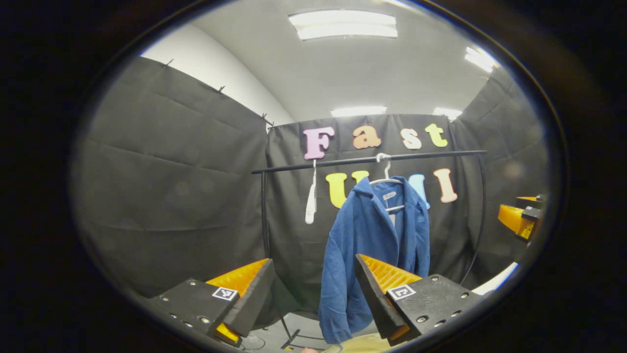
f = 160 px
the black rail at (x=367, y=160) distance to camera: 20.0 inches
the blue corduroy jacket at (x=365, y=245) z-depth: 14.2 inches
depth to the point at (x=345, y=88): 90.0 inches
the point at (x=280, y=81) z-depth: 85.6 inches
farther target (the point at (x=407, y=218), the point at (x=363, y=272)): The point at (x=407, y=218)
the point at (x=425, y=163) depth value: 39.5 inches
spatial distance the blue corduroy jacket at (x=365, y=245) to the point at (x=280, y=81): 112.0 inches
